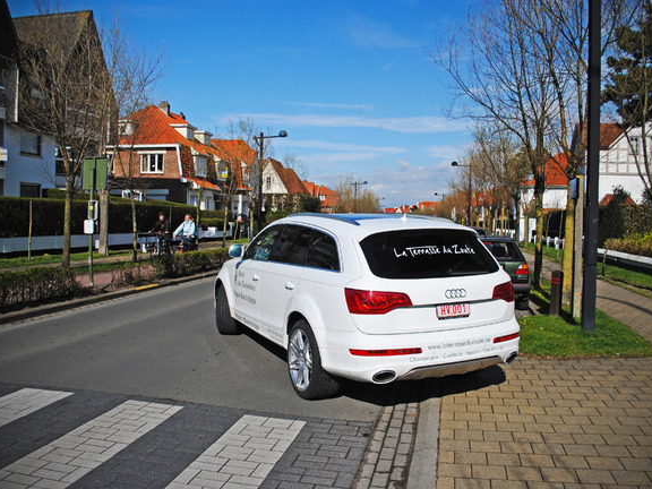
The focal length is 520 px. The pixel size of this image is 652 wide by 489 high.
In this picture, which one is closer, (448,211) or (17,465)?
(17,465)

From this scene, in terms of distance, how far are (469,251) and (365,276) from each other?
1.22m

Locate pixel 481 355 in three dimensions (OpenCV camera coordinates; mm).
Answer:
(1412, 1011, 4734)

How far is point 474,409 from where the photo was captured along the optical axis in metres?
4.83

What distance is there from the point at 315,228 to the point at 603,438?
10.6ft

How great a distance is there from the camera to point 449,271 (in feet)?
15.8

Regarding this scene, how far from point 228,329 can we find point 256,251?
5.42ft

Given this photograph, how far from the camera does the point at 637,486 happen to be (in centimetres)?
335

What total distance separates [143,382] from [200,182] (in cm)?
4117

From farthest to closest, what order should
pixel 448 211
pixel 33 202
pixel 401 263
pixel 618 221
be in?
pixel 448 211, pixel 618 221, pixel 33 202, pixel 401 263

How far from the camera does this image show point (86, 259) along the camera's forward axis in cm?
1986

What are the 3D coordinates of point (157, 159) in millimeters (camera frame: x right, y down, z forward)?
(-14111, -7177, 44314)

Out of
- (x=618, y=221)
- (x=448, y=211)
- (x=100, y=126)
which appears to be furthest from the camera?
(x=448, y=211)

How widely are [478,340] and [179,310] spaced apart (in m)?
6.98

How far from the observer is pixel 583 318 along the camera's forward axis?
24.3ft

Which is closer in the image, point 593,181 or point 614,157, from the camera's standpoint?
point 593,181

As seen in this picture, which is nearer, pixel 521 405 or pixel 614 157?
pixel 521 405

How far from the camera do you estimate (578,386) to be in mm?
5366

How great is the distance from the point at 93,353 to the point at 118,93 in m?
12.1

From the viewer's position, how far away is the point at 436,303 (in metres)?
4.56

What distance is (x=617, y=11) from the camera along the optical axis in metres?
8.88

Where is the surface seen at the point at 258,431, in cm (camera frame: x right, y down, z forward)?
(-56, 156, 437)

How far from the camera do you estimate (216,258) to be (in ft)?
59.2
